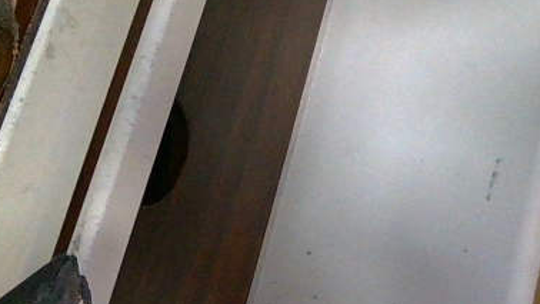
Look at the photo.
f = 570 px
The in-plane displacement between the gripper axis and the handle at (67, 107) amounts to 60 millimetres to the left and 6 millimetres up.
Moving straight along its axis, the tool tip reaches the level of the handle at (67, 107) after 61 millimetres.
